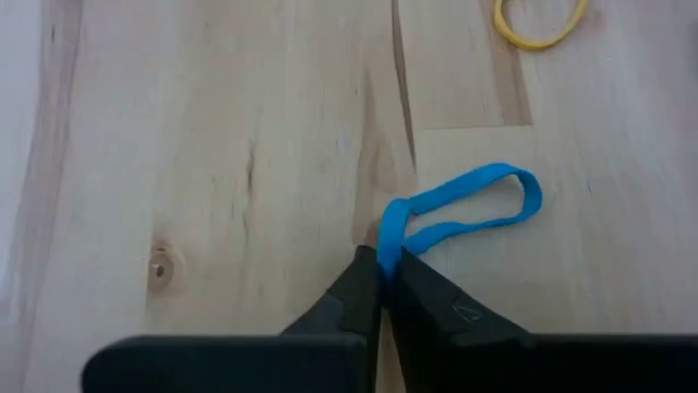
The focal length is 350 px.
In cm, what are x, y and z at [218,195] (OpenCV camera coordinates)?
(-4.4, -0.1, 11.7)

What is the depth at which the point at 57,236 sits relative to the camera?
113mm

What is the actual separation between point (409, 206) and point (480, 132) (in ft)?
0.125

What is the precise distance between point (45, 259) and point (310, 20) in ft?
0.400

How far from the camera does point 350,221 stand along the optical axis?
0.115m

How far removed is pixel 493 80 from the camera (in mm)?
129

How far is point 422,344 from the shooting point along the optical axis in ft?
0.227

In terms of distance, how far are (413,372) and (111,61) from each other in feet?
0.477

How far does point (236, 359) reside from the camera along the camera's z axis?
0.035 m

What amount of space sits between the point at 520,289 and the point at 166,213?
0.116 m

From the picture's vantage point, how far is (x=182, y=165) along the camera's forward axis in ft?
0.391

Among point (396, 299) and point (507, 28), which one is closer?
point (396, 299)

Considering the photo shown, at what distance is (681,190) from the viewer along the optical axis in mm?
119

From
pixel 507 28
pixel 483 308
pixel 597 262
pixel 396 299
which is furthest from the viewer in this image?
pixel 507 28

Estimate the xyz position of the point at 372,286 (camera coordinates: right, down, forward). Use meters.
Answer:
(0.004, 0.019, 0.078)

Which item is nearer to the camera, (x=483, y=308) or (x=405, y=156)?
(x=483, y=308)

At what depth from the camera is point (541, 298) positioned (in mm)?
109
